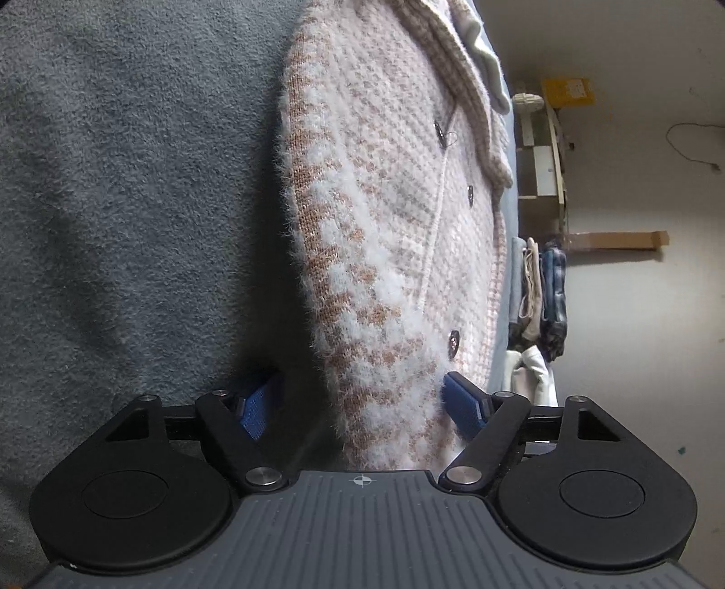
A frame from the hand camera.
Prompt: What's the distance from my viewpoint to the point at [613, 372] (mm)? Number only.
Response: 1475

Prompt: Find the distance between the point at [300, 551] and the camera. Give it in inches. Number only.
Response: 1.7

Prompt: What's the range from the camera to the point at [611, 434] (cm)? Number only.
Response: 6.8

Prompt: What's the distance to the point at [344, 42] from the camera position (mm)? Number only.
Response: 150

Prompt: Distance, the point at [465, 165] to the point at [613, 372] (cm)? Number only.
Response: 179.3

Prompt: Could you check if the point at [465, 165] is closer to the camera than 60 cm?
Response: yes

